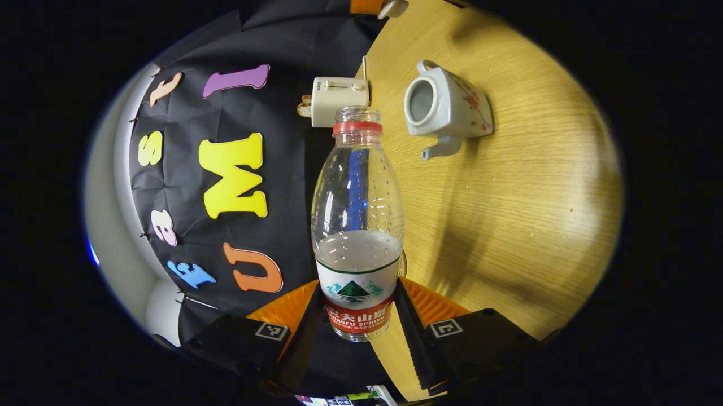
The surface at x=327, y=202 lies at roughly 9 cm from the camera.
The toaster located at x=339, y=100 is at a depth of 43 cm.
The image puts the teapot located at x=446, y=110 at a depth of 10 cm.
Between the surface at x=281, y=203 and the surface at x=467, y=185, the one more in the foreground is the surface at x=467, y=185.
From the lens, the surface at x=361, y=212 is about 9 cm away.
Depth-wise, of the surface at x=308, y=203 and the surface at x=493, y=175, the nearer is the surface at x=493, y=175.
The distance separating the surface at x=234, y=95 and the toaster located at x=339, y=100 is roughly 48 cm.
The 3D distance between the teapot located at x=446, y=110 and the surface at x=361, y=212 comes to 10 cm.
